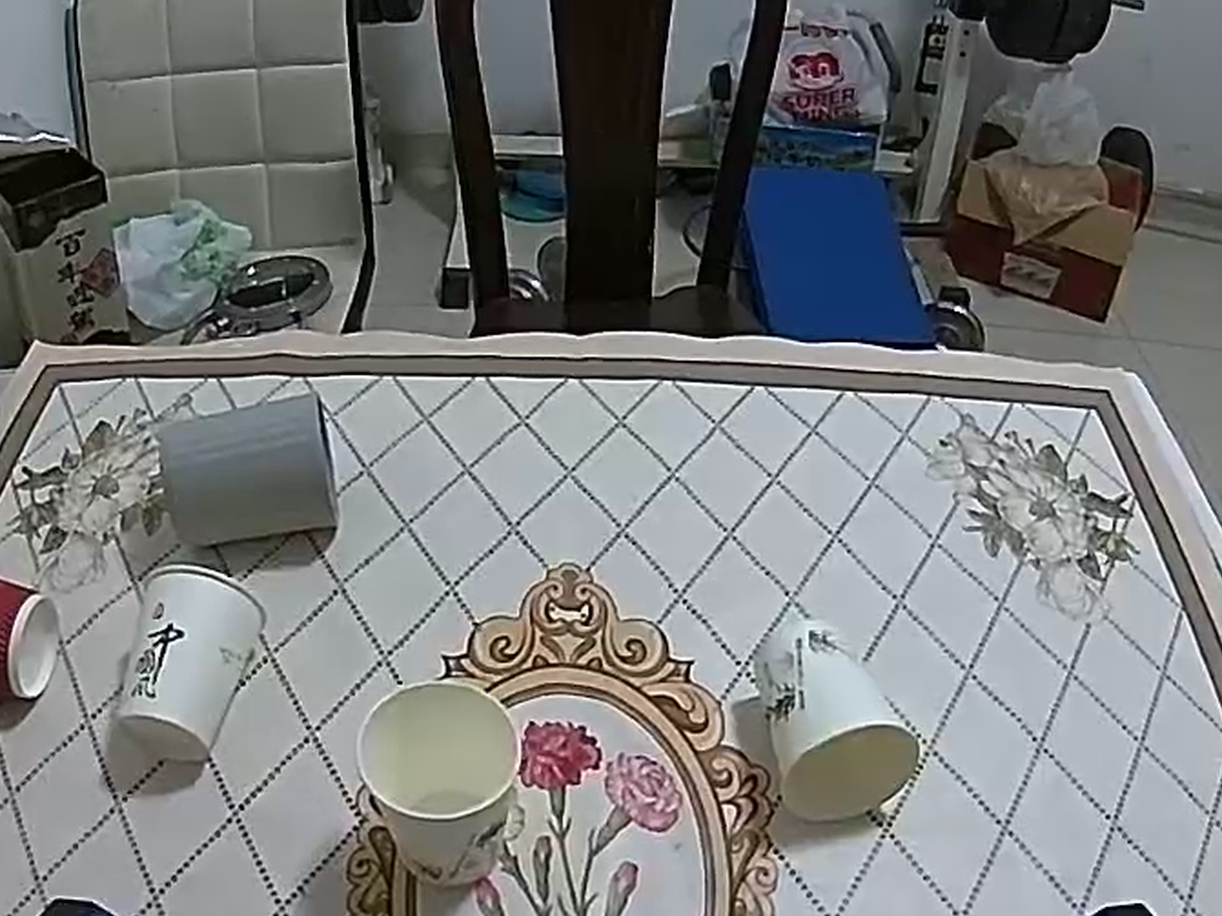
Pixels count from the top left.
Q1. If a robot misplaced the flowered white cup located at column 829, row 722 onto the grey cup located at column 248, row 476's location, which direction in the image fixes it, left or right?
A1. right

Q2. After turning the printed photo 180 degrees, which side of the grey cup located at column 248, row 476 is the plain paper cup located at column 439, row 776 on, left or right?
A2. left

Q3. Is the flowered white cup located at column 829, row 722 lost if only the left half of the frame is kept?
A3. yes

